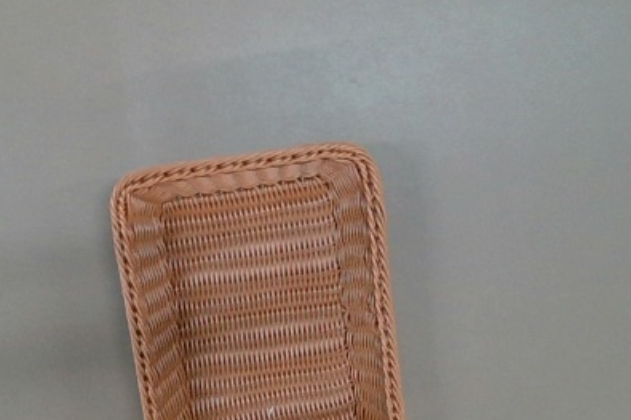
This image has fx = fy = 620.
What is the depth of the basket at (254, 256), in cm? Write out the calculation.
Physical size ≈ 23.3 cm
Edge pixels: (132, 348), (392, 312)
Apparent size = √((392 - 132)² + (348 - 312)²) = 262 px
Depth = focal length · physical size / apparent size = 620 · 23.3 / 262 = 55.1 cm
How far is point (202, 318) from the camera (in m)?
0.60
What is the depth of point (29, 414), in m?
0.62
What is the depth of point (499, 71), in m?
0.56
